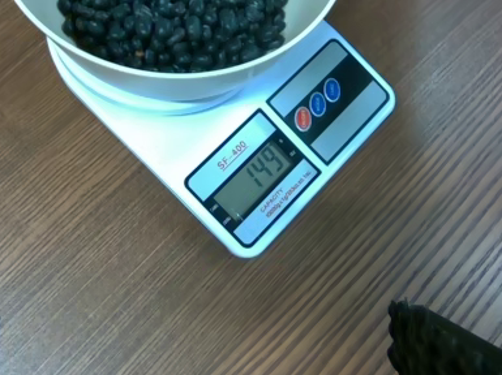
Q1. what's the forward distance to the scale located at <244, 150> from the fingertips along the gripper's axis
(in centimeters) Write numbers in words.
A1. seventeen centimetres

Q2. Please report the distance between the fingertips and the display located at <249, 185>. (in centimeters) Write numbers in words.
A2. sixteen centimetres

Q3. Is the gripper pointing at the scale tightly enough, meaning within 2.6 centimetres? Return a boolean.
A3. false

